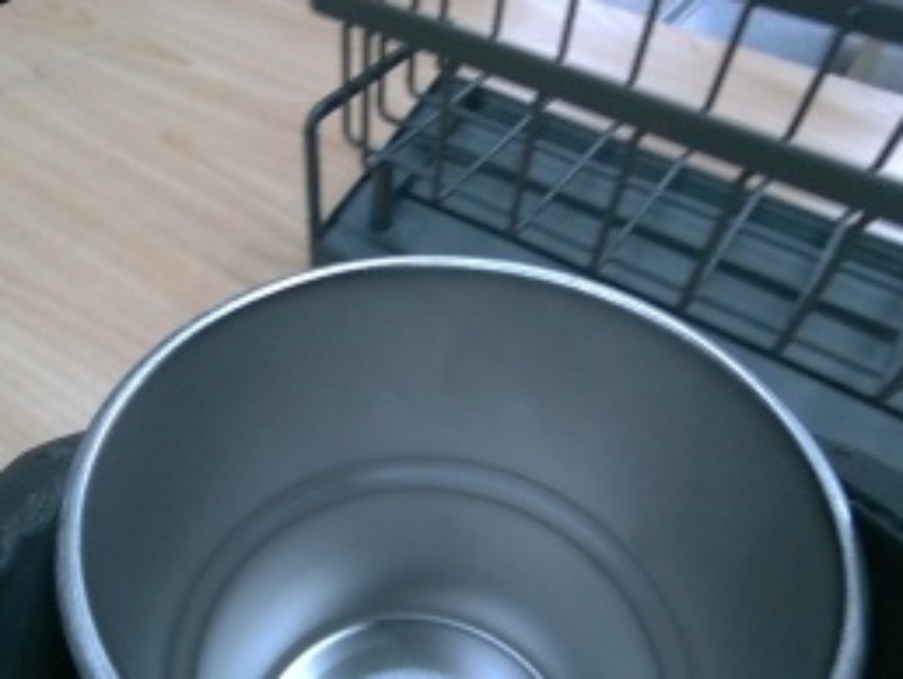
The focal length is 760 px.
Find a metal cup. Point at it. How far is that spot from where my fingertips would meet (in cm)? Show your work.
Where the fingertips would meet: at (426, 463), depth ≈ 11.2 cm
Metal cup: at (463, 568), depth ≈ 11.9 cm
Ahead = object depth - fingertip depth = 11.9 - 11.2 = 0.7 cm
Right of the fingertips ≈ 0.6 cm
Down from the fingertips ≈ 1.7 cm
Straight-line distance = √(ahead² + right² + down²) = √(0.7² + 0.6² + 1.7²) = 1.9 cm
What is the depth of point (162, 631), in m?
0.084
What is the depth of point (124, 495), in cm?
7.6
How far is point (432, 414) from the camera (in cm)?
10.3
